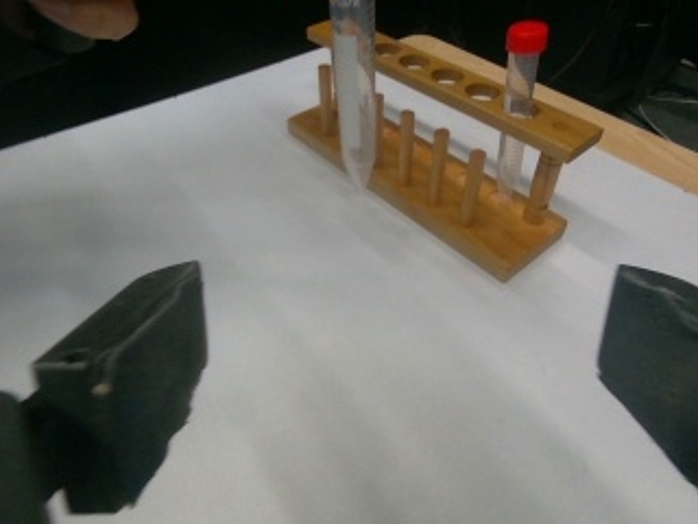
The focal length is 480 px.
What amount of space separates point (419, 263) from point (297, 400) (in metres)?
0.124

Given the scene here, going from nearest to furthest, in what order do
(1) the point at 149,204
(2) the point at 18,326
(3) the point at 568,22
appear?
(2) the point at 18,326 < (1) the point at 149,204 < (3) the point at 568,22

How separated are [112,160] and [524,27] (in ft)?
1.110

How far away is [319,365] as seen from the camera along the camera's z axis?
265 mm

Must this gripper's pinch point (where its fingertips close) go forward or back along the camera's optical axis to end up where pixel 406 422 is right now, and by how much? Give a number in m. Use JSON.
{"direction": "forward", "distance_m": 0.129}

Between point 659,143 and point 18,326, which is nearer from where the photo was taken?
point 18,326

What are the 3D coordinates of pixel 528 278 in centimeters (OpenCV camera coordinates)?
(11.7, 1.1, 30.7)

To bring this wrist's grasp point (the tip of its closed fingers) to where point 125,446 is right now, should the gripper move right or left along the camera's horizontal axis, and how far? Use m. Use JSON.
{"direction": "left", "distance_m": 0.041}

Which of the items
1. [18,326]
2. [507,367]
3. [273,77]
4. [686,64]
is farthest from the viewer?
[686,64]

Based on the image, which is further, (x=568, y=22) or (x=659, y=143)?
(x=568, y=22)

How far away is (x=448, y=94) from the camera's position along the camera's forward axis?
30.4 cm

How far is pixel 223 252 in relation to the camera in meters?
0.330

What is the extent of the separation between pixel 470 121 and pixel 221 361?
0.317 metres

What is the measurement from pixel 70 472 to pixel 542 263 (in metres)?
0.302

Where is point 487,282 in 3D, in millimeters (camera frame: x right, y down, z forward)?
(89, 13, 305)

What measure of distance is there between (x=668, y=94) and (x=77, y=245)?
1994 millimetres

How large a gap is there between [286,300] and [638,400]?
0.237 meters

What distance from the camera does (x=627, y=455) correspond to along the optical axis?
0.745 ft

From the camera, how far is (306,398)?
252 mm

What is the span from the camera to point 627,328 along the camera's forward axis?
7.8 cm

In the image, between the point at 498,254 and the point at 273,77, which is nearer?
the point at 498,254

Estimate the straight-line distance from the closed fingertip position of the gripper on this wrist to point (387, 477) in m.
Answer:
0.146

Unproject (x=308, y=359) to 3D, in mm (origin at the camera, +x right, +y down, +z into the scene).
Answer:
(-23, 55, 268)

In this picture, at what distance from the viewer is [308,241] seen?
33.5 cm

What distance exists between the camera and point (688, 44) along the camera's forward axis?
1695 mm

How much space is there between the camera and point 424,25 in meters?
1.485

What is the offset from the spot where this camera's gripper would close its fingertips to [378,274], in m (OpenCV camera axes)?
(0.009, 0.002, 0.200)
